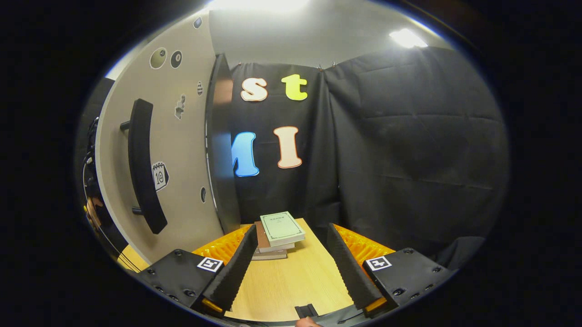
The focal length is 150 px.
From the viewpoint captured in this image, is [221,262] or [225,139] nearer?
[221,262]

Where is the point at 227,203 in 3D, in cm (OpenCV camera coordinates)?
(-23.7, 15.1, 47.6)

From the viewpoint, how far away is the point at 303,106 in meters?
0.96

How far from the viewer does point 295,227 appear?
23.53 inches

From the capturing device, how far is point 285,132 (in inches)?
36.42

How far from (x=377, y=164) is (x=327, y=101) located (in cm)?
63.8

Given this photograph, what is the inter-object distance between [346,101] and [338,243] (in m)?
0.98

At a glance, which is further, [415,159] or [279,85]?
[279,85]

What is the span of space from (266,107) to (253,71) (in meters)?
0.37

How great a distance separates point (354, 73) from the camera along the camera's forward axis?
28.60 inches

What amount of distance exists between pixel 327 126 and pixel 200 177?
87.9cm

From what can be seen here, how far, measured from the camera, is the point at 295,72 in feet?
3.06

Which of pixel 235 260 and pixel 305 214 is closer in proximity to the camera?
pixel 235 260

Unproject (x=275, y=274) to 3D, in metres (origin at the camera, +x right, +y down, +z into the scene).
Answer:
(-0.060, 0.452, 0.388)

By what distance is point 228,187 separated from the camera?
21.21 inches

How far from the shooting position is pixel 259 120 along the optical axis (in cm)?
86.6

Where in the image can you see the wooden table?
[291, 281]

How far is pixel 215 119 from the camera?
383 millimetres

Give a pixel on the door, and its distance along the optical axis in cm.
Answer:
(182,150), 21.6 cm
